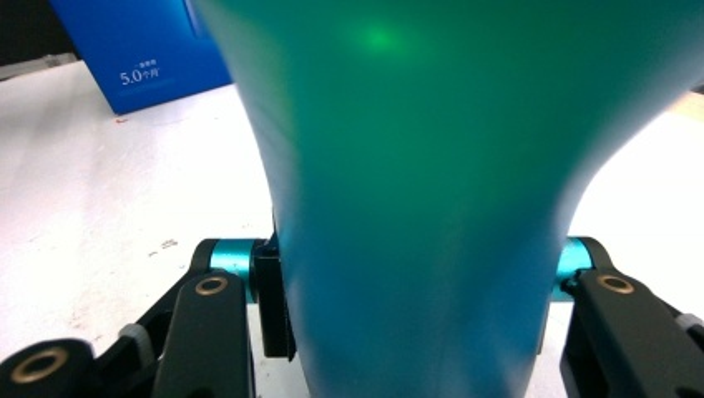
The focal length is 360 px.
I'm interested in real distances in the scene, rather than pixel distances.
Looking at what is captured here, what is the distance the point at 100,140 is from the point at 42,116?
4.19 inches

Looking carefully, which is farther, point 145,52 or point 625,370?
point 145,52

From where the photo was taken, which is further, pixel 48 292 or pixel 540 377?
pixel 48 292

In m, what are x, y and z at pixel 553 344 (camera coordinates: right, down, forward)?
(0.082, 0.059, 0.145)

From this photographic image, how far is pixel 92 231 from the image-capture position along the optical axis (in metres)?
0.218

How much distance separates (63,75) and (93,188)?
0.953 ft

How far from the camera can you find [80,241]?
0.699 ft

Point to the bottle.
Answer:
[432, 166]

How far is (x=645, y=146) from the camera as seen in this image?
0.234 metres

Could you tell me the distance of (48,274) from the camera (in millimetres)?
196

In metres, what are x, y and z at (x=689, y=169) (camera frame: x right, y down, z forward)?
(0.202, -0.017, 0.214)

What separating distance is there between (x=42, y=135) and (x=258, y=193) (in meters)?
0.240

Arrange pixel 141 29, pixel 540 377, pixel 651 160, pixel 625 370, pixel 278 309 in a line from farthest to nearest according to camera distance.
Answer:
1. pixel 141 29
2. pixel 651 160
3. pixel 540 377
4. pixel 278 309
5. pixel 625 370

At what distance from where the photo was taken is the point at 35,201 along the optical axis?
0.809 ft

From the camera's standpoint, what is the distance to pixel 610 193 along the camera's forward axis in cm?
20.6

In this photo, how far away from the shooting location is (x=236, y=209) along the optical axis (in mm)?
221

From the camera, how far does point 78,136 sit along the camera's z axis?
312mm

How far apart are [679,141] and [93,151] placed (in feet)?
1.402
